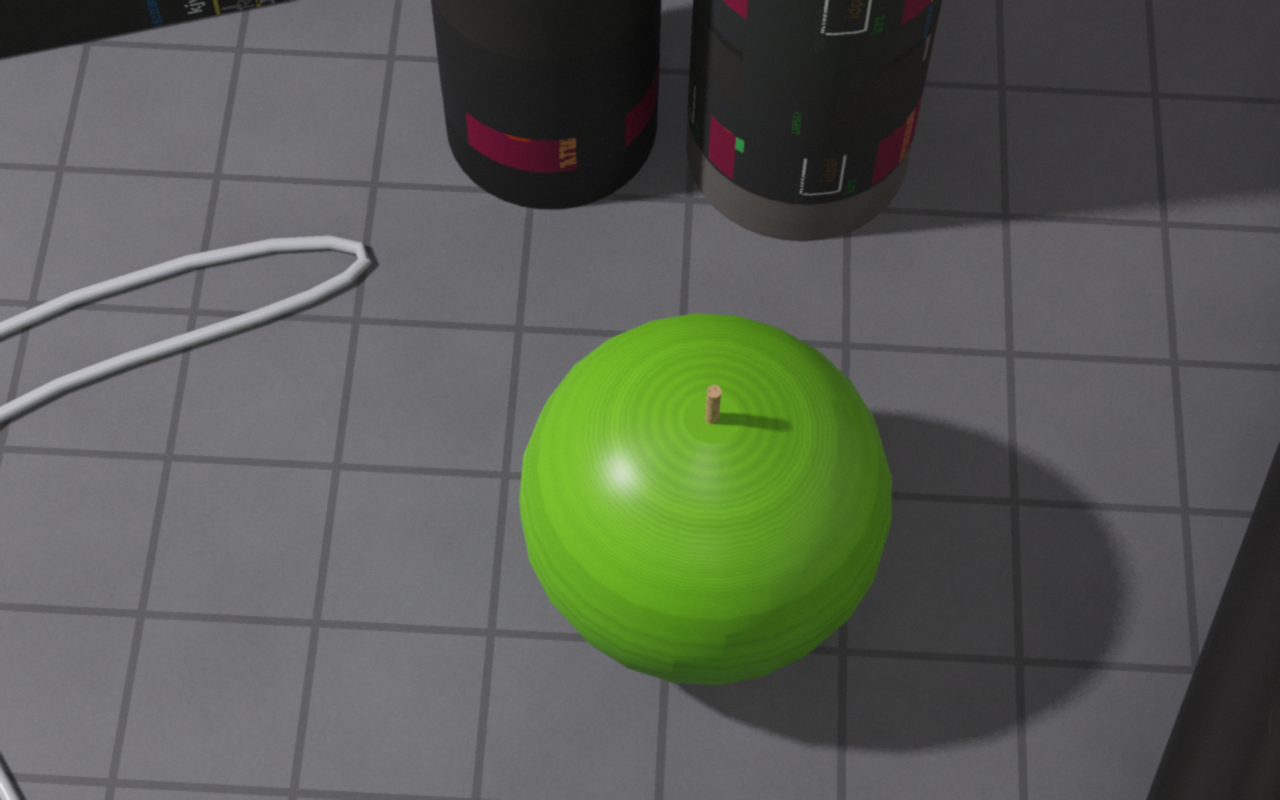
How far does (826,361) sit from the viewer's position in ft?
1.364

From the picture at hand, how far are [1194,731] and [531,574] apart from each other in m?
0.135

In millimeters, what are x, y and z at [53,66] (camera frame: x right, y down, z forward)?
(-137, -78, 510)

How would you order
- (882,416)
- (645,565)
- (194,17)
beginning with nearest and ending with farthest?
(645,565) < (882,416) < (194,17)

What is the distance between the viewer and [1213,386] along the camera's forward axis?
18.62 inches

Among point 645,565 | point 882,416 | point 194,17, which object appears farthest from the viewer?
point 194,17

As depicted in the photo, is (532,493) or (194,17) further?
(194,17)

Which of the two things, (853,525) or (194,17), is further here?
(194,17)

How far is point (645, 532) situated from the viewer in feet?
1.279

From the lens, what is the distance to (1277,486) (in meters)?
0.440

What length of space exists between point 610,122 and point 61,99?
132mm

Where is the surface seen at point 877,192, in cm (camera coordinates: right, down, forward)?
(5.2, -4.6, 48.3)

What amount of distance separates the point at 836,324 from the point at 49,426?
170 mm

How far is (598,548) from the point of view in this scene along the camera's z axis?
39.4cm

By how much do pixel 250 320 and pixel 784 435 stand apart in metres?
0.139

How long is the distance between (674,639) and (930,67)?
178 mm

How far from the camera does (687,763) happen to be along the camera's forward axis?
1.416ft

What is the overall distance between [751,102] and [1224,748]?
0.158 meters

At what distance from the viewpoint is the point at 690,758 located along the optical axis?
43.2cm

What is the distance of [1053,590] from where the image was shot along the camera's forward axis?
1.476 feet

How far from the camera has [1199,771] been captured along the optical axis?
407 millimetres

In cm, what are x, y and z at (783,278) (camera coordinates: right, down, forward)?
(3.2, -2.7, 48.5)

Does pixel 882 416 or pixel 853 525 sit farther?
pixel 882 416
